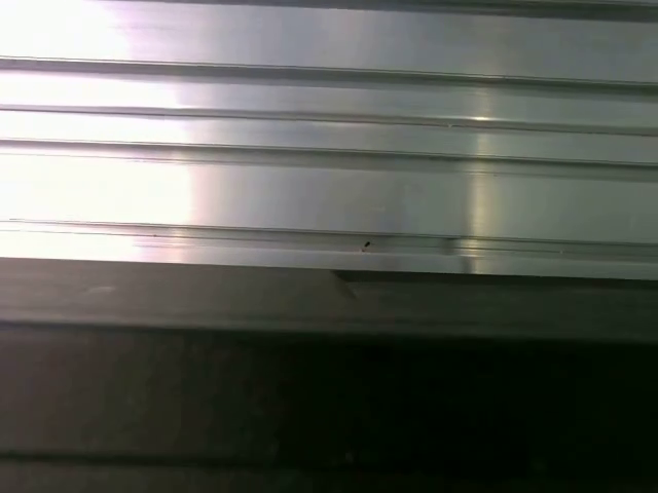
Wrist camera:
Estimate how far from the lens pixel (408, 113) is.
about 0.202 m
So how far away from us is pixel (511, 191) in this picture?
about 0.216 m
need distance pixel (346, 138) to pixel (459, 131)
about 0.057 m
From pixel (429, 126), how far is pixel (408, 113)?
about 0.012 m
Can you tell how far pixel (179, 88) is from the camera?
about 0.199 m
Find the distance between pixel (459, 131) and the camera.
about 0.205 m
